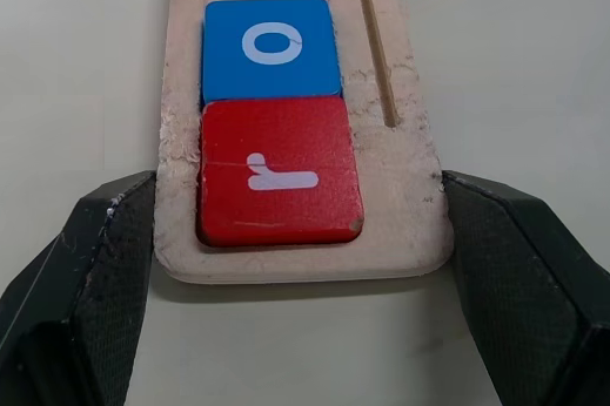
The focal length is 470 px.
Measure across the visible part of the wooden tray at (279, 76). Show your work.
True span ≈ 5.9 cm
Edge pixels: (163, 76), (417, 76)
Apparent span = 417 - 163 = 254 px
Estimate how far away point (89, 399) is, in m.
0.067
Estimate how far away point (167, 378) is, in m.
0.081
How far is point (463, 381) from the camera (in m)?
0.081
